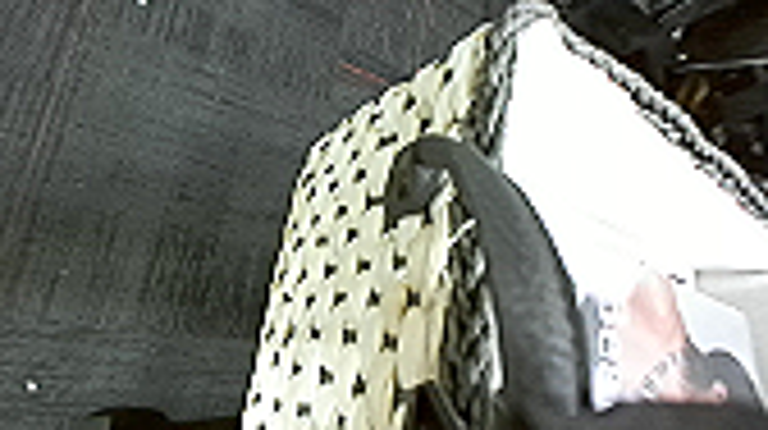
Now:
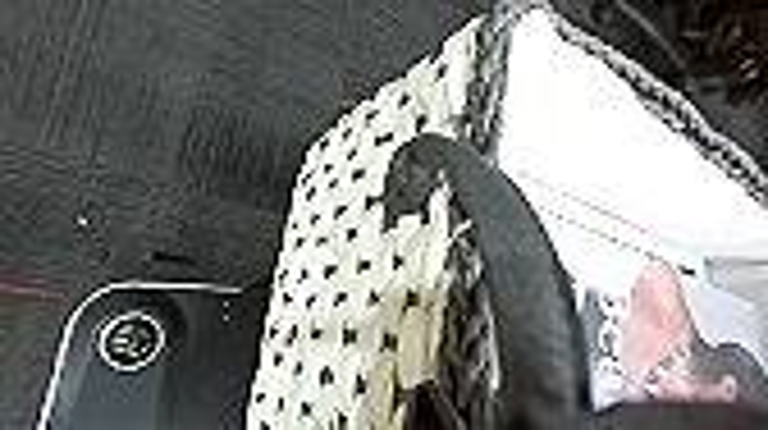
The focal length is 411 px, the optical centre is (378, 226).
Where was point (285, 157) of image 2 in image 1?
[259, 279]
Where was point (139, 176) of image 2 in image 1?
[97, 324]
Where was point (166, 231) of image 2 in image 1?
[128, 381]
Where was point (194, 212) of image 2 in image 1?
[159, 355]
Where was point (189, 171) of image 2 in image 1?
[154, 310]
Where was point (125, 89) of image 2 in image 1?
[81, 231]
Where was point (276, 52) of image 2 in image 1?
[246, 170]
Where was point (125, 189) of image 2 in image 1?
[81, 342]
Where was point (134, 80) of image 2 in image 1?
[91, 220]
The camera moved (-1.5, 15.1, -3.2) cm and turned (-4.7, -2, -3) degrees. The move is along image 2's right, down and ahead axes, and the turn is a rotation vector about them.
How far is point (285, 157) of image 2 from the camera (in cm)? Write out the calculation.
Match in image 1: (259, 279)
Lens distortion: small
Corrected for the turn = (259, 279) rotated by (4.7, 2, 3) degrees = (273, 239)
Disparity in y = 239 - 157 = 82 px
Pixels from centre = 239 - 226 = 13 px
Depth = (focal length · move down - pixels from centre · move ahead) / disparity = (411 · 15.1 - 13 · (-3.2)) / 82 = (6206.1 - (-41.6)) / 82 = 6247.7 / 82 = 76.2 cm
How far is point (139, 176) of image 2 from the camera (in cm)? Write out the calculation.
Match in image 1: (97, 324)
Lens distortion: small
Corrected for the turn = (97, 324) rotated by (4.7, 2, 3) degrees = (118, 273)
Disparity in y = 273 - 176 = 97 px
Pixels from centre = 273 - 226 = 47 px
Depth = (focal length · move down - pixels from centre · move ahead) / disparity = (411 · 15.1 - 47 · (-3.2)) / 97 = (6206.1 - (-150.4)) / 97 = 6356.5 / 97 = 65.5 cm
